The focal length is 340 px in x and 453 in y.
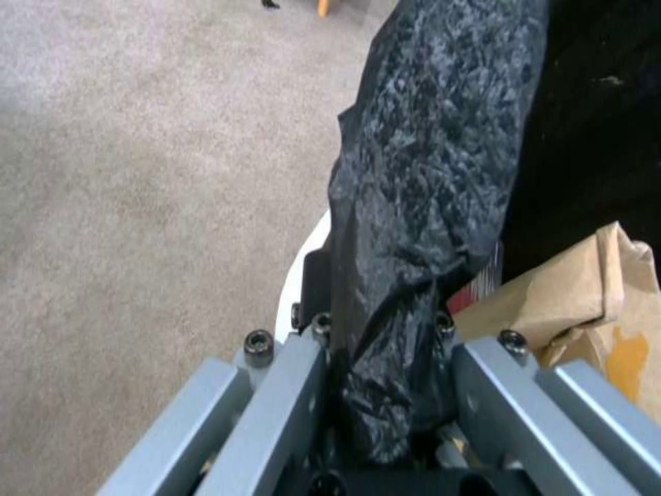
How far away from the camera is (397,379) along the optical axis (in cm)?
9.0

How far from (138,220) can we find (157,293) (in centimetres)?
12.1

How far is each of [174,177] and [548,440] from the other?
26.55 inches

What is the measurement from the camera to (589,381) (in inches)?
3.33

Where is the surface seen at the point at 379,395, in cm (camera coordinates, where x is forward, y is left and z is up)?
(9.2, -1.3, -3.0)

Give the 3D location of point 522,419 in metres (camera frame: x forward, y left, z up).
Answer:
(0.076, -0.043, -0.029)

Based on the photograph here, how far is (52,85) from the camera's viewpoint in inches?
26.61

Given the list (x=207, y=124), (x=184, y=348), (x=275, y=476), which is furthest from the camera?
(x=207, y=124)

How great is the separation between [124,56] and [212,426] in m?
0.91

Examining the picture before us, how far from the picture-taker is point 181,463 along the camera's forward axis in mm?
72

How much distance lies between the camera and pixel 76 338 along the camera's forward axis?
45.4 cm

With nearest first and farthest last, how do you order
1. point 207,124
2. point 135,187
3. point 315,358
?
point 315,358 → point 135,187 → point 207,124

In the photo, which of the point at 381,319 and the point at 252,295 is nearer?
the point at 381,319

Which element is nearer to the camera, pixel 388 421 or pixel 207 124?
pixel 388 421

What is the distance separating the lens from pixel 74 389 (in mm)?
425

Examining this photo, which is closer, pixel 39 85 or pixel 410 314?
pixel 410 314

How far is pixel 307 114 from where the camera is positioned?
0.85m

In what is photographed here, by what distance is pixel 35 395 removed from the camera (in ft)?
1.35

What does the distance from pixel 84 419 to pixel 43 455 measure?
43 mm

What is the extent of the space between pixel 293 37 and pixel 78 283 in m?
0.80

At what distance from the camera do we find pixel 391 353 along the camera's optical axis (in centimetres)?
9.1

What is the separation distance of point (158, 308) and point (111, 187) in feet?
0.69

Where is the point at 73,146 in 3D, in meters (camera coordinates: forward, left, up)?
(0.614, 0.470, 0.138)
